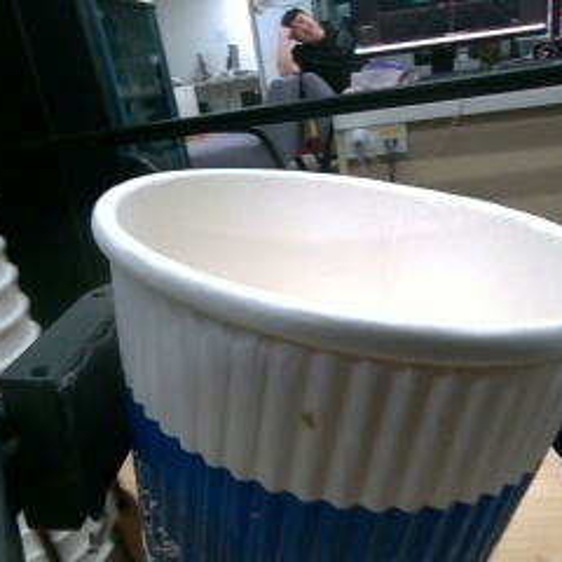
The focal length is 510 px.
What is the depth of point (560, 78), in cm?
97.8
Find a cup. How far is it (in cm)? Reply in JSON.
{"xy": [366, 321], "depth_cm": 4.6}
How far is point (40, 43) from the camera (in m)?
1.201
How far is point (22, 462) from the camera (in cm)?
6.6
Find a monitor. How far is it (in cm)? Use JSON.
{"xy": [396, 24], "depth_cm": 160.7}
